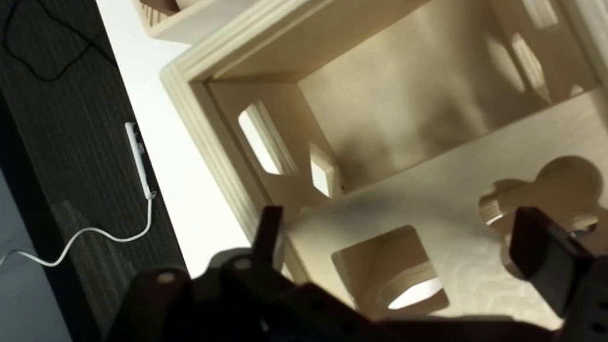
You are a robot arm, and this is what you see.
Operator: Please tell me the depth of the lid @ 456,195 as seen from the camera.
Robot: 149 mm
Operator: Please tell me the depth of the spot at 512,53 as seen from the camera.
Robot: 240 mm
Operator: Please tell me the depth of the spot at 176,146 as seen from the camera.
Robot: 331 mm
Operator: Please tell me the depth of the spot at 164,121 as seen from the camera.
Robot: 331 mm
